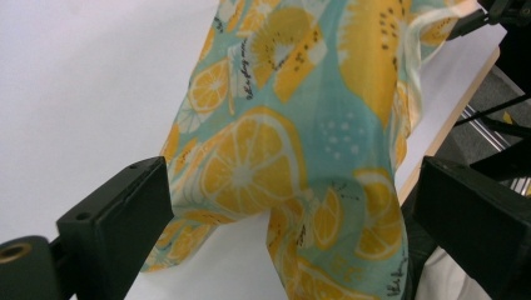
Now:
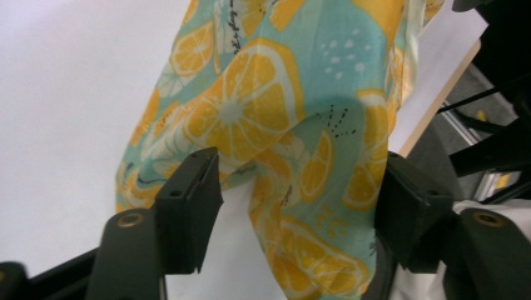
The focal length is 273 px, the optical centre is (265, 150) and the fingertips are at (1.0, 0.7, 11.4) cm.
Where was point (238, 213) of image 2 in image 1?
[256, 239]
